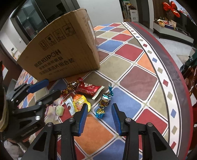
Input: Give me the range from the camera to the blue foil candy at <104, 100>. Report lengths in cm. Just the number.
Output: 12.8
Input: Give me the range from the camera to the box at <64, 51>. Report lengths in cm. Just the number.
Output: 13.2
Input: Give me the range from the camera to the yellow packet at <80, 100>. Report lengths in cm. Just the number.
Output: 14.4
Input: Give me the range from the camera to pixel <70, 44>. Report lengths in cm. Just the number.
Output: 11.9
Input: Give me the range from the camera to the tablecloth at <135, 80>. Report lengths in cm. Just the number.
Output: 15.1
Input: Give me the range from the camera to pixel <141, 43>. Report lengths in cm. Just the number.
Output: 20.7
